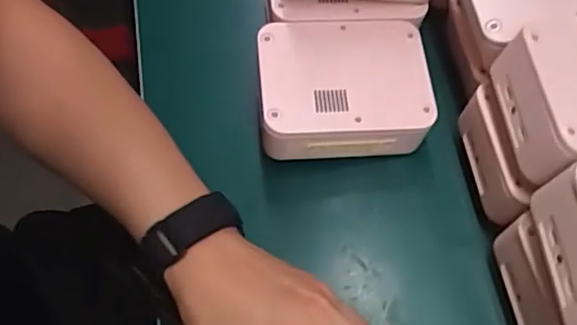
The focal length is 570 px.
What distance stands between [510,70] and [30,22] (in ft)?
1.023

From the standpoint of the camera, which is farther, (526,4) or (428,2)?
(428,2)

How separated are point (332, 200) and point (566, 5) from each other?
8.34 inches

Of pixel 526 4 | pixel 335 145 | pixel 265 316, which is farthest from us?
pixel 335 145

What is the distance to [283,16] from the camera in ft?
1.474

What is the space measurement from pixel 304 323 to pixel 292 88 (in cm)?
17.8

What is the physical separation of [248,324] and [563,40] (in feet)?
0.864

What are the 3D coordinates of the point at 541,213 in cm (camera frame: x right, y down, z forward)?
(14.8, 3.0, 33.5)

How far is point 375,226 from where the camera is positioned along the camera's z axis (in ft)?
1.465

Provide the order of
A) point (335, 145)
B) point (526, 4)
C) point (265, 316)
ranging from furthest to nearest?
point (335, 145), point (526, 4), point (265, 316)

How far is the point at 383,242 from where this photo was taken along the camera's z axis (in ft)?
1.454

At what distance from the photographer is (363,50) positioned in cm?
44.5

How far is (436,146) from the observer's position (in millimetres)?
453

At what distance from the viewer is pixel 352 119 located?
412 mm

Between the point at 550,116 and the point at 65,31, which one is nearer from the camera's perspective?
the point at 550,116

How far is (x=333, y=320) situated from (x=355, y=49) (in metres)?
0.217

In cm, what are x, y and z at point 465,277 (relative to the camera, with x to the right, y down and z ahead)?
(13.2, 8.6, 42.8)

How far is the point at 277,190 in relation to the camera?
44.5 centimetres

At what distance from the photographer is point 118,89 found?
14.87 inches

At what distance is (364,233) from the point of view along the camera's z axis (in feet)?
1.464

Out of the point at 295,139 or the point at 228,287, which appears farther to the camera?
the point at 295,139

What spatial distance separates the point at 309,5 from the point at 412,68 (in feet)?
0.311

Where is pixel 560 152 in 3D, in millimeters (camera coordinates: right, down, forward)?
(155, -5, 327)
